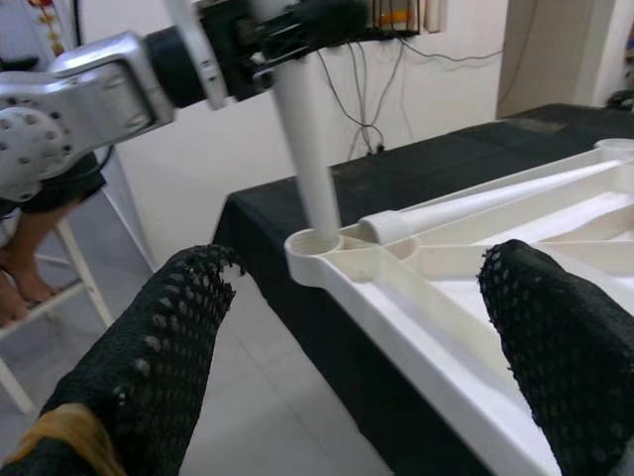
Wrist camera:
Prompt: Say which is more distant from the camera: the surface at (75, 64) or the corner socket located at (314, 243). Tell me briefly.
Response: The corner socket located at (314, 243), I'd say.

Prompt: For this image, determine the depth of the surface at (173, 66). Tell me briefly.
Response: 232 millimetres or so.

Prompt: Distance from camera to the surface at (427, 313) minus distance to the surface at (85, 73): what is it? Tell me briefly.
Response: Looks like 63 millimetres.

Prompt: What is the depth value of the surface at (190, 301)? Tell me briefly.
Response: Close to 77 millimetres.

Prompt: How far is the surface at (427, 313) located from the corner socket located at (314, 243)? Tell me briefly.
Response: 123 millimetres

